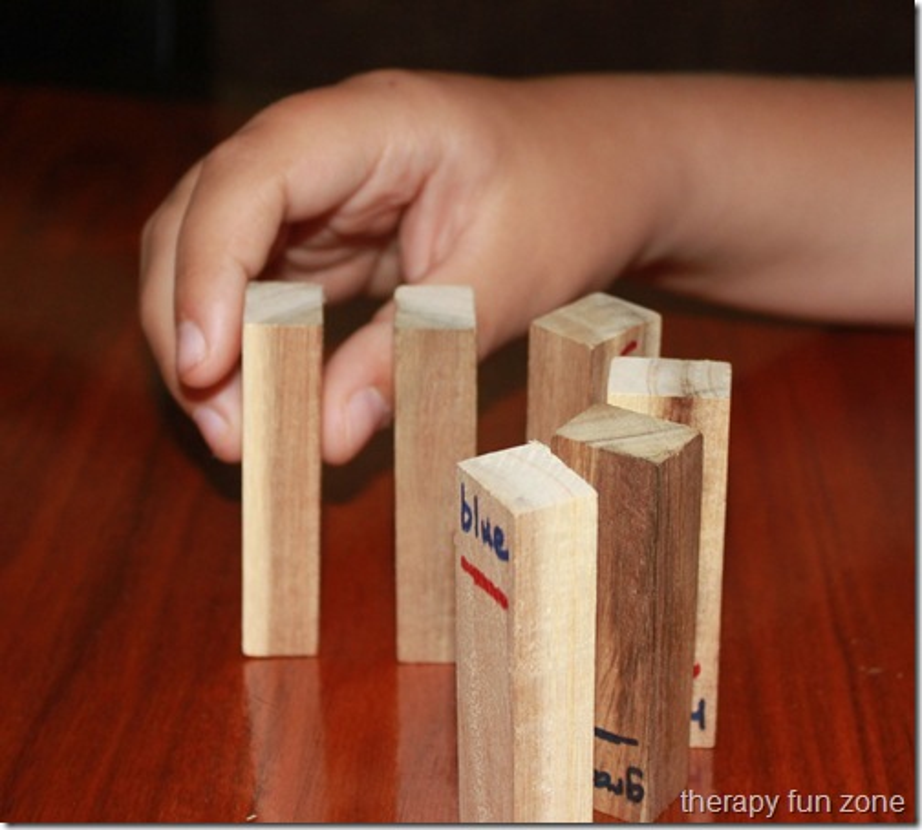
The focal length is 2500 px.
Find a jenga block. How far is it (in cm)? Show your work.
Position in the image: (641, 598)
Endpoints: (637, 415), (644, 818)
Size in pixels = sqrt((644 - 637)**2 + (818 - 415)**2) = 403 px
Physical size ~ 7.2 cm
Depth = focal length * physical size / size in pixels = 2500 * 7.2 / 403 = 44.7 cm
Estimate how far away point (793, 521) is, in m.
0.55
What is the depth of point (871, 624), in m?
0.51
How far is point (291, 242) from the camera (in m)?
0.61
